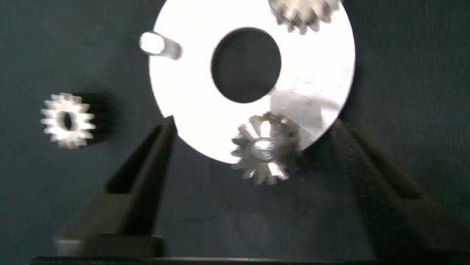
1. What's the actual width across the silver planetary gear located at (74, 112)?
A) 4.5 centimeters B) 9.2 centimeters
A
